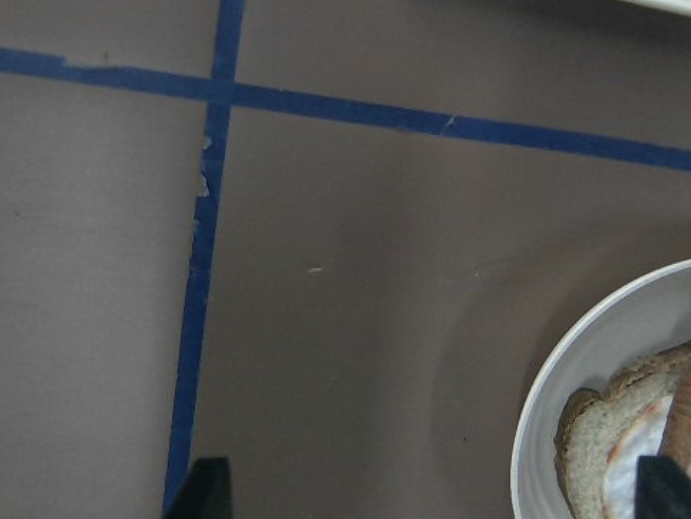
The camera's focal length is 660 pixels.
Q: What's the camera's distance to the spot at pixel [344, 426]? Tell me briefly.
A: The spot at pixel [344, 426] sits about 0.321 m away.
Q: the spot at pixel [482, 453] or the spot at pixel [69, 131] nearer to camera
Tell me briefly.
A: The spot at pixel [69, 131] is closest.
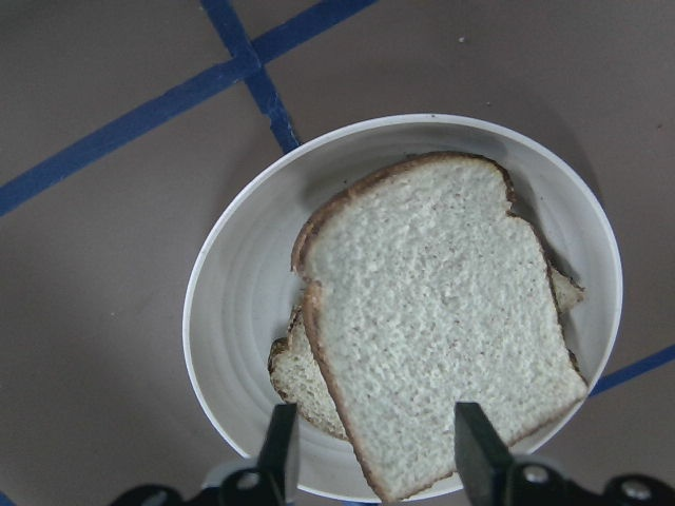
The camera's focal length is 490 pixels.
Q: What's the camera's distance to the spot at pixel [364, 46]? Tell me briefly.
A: The spot at pixel [364, 46] sits about 0.200 m away.
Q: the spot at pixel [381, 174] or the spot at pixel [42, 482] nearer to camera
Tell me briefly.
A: The spot at pixel [381, 174] is closest.
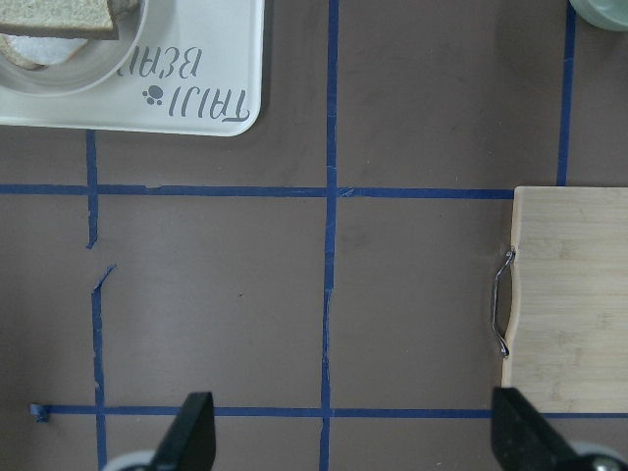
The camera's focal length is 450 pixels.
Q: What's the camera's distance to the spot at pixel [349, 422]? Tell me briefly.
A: The spot at pixel [349, 422] sits about 0.495 m away.
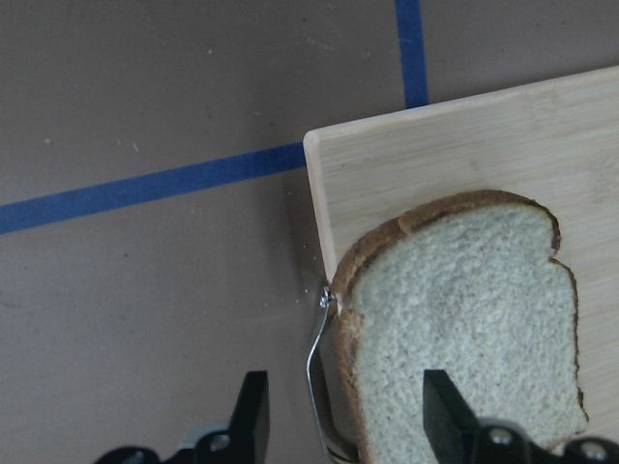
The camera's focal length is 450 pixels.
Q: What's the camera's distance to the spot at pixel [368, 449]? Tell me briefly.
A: The spot at pixel [368, 449] sits about 0.190 m away.
